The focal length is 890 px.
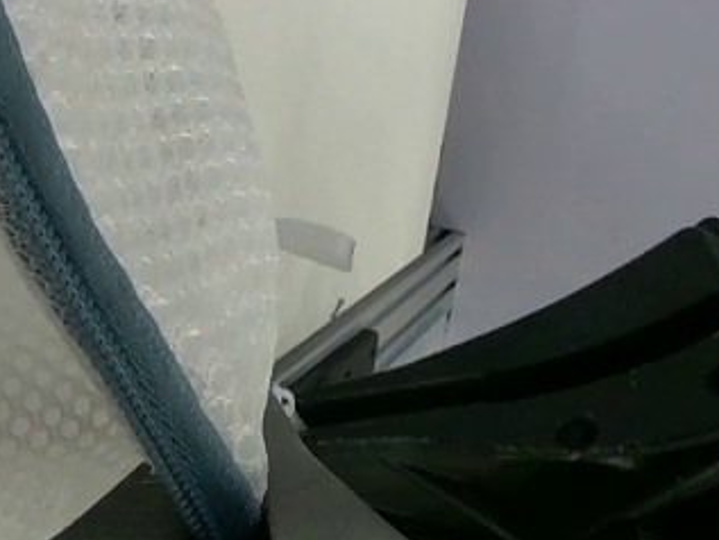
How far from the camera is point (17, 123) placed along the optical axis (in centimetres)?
8.3

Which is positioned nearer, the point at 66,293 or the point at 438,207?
the point at 66,293

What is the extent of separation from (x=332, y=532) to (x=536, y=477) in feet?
0.442

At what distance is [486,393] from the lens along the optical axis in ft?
0.717

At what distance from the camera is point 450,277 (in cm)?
76.6

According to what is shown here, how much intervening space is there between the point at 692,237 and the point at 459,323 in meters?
0.585

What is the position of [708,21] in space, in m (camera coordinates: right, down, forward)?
(0.243, -0.174, 0.662)

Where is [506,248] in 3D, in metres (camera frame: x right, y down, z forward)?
(0.121, -0.018, 0.768)

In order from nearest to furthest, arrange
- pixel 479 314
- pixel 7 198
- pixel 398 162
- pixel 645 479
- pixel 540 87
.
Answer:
pixel 7 198, pixel 645 479, pixel 398 162, pixel 540 87, pixel 479 314

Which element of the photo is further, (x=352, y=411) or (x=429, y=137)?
(x=429, y=137)

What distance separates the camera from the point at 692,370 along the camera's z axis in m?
0.203

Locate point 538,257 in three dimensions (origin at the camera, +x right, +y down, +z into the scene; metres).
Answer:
(0.145, -0.010, 0.758)

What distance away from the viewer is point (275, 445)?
110 mm

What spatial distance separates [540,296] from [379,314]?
21.7 cm

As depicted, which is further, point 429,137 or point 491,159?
point 491,159

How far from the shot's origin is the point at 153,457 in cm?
8.7

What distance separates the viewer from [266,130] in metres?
0.395

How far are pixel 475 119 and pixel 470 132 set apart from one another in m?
0.012

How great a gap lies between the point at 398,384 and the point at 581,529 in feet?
0.178

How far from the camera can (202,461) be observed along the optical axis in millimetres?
89

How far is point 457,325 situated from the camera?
0.807 meters

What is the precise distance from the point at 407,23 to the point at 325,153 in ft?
0.367

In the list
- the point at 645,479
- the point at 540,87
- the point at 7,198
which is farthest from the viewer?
the point at 540,87
